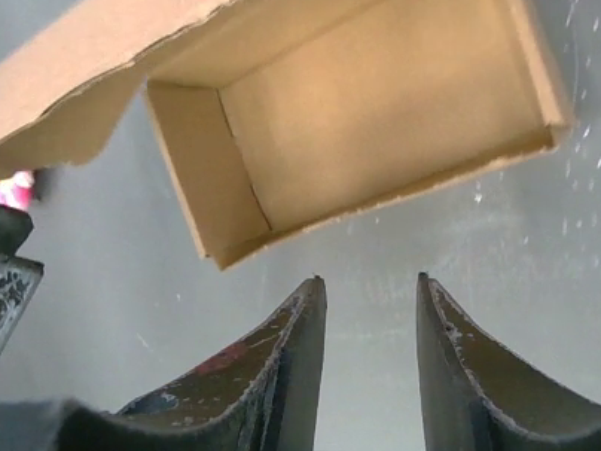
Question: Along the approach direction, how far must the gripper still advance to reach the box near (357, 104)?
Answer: Still 149 mm.

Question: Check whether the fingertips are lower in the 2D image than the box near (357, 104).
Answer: Yes.

